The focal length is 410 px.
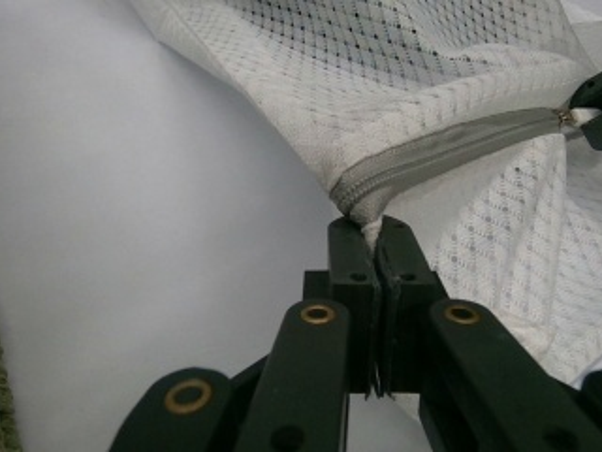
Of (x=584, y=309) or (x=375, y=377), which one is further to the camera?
(x=584, y=309)

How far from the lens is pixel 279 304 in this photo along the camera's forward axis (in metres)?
0.150

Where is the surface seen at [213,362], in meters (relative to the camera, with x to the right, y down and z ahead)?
(-0.028, 0.045, 0.135)

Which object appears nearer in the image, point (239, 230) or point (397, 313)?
point (397, 313)

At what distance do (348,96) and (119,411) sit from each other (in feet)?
0.472

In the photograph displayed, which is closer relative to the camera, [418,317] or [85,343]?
[418,317]

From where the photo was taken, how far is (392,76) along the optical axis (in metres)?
0.197

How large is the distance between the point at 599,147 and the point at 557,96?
28 millimetres

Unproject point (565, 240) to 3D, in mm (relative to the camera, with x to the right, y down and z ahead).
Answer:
(116, 6, 171)

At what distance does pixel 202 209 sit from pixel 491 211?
0.379 feet

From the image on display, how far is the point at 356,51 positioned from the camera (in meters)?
0.200

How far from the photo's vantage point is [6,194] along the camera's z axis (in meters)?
0.175

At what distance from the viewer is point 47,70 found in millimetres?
232

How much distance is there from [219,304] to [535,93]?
5.85 inches

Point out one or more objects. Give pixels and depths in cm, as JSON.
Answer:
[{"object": "grey zipper", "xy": [450, 149], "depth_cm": 13.3}]

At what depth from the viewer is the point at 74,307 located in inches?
5.70

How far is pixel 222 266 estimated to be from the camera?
159mm

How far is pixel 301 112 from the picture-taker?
14.5 cm
